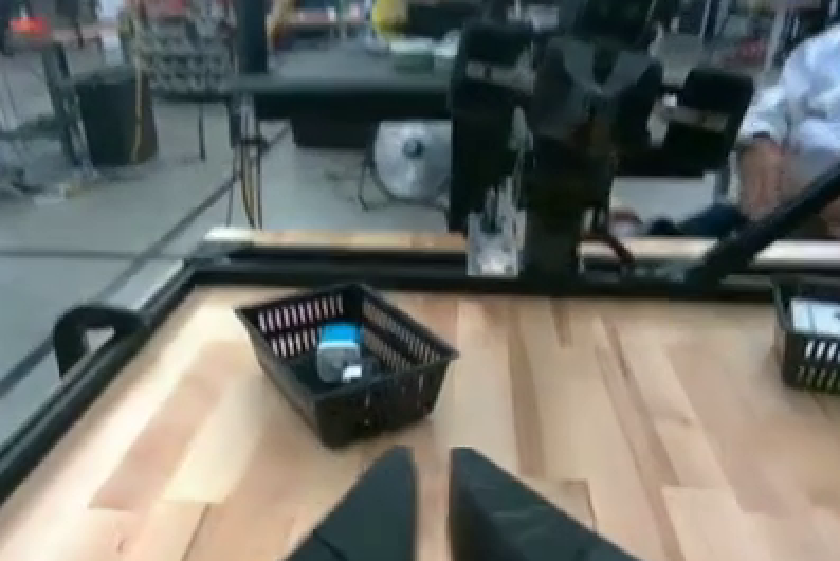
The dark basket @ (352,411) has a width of 12.0 centimeters.
